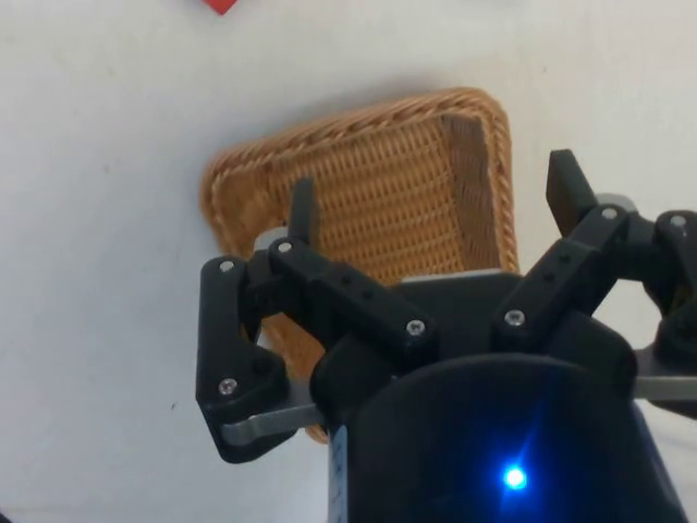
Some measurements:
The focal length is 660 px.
* **farthest of the spot at (x=132, y=202) and the spot at (x=188, y=405):** spot at (x=188, y=405)
* **sensor-to-spot at (x=526, y=135) distance (inches):** 18.5
* **the spot at (x=420, y=44) range from camera (inches):** 16.6
